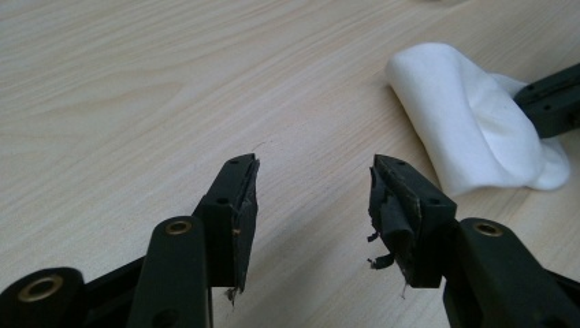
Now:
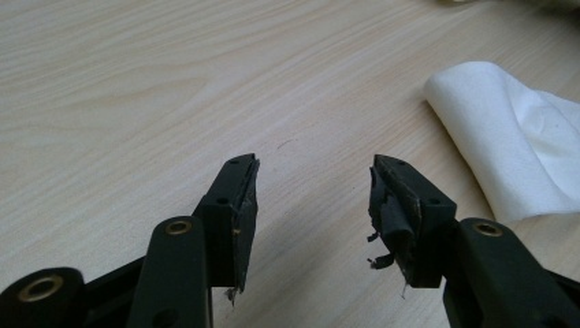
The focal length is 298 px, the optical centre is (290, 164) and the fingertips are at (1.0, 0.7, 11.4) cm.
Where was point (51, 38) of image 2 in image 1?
[25, 47]
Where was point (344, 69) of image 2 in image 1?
[320, 69]
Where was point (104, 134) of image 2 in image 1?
[77, 141]
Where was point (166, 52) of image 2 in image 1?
[142, 57]
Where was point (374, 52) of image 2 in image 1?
[351, 51]
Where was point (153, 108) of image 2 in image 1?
[128, 114]
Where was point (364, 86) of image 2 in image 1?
[341, 86]
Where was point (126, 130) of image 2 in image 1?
[100, 136]
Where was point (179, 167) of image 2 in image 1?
[154, 171]
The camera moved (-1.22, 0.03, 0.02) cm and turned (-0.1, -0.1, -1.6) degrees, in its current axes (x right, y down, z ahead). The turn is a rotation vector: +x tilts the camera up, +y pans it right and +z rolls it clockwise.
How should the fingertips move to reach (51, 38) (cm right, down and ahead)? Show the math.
Same point in image 1: (25, 47)
Lens distortion: small
Without the rotation = (25, 47) rotated by (0.1, 0.1, 1.6) degrees = (29, 39)
Shift in x = 29 − 51 = -22 px
Pixels from centre = 29 − 290 = -261 px
Depth = (focal length × move right − pixels from centre × move ahead) / shift = (298 × (-1.22) − (-261) × 0.02) / (-22) = (-363.56 − (-5.22)) / (-22) = -358.34 / (-22) = 16.3 cm
Right of the camera = (x − centre x) × depth / focal length = (51 − 290) × 16.3 / 298 = -13.1 cm
Down from the camera = (y − centre y) × depth / focal length = (38 − 164) × 16.3 / 298 = -6.9 cm
Offset = (right, down, depth) − fingertips = (-13.1, -6.9, 16.3) − (1.0, 0.7, 11.4) = (-14.1, -7.6, 4.9) cm
Between the fingers? no
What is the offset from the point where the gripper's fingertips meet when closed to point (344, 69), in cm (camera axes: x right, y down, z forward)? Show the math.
Same point in image 1: (320, 69)
Lens distortion: small
Without the rotation = (320, 69) rotated by (0.1, 0.1, 1.6) degrees = (323, 69)
Shift in x = 323 − 344 = -21 px
Pixels from centre = 323 − 290 = 33 px
Depth = (focal length × move right − pixels from centre × move ahead) / shift = (298 × (-1.22) − 33 × 0.02) / (-21) = (-363.56 − 0.66) / (-21) = -364.22 / (-21) = 17.3 cm
Right of the camera = (x − centre x) × depth / focal length = (344 − 290) × 17.3 / 298 = 3.1 cm
Down from the camera = (y − centre y) × depth / focal length = (69 − 164) × 17.3 / 298 = -5.5 cm
Offset = (right, down, depth) − fingertips = (3.1, -5.5, 17.3) − (1.0, 0.7, 11.4) = (2.1, -6.2, 5.9) cm
Between the fingers? no
